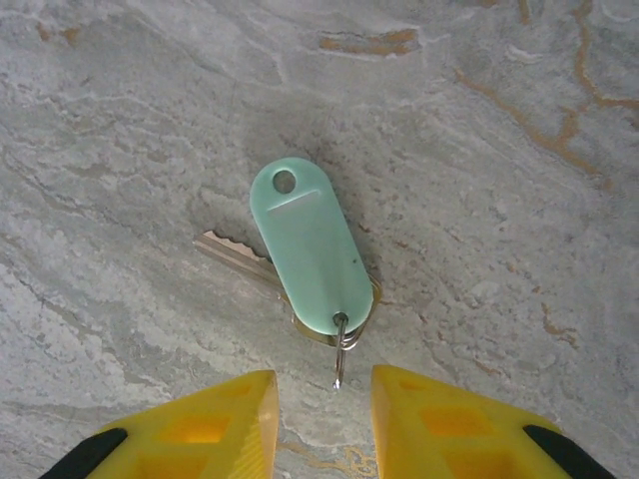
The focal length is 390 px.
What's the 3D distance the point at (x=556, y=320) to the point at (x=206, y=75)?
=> around 4.4 inches
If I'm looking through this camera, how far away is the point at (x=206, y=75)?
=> around 3.9 inches
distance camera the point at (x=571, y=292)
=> around 4.0 inches
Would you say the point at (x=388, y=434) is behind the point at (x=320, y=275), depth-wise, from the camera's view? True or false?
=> false
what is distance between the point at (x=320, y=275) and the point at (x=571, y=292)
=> around 2.6 inches
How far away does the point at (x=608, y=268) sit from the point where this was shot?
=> around 3.9 inches
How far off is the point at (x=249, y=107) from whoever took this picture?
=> around 3.9 inches
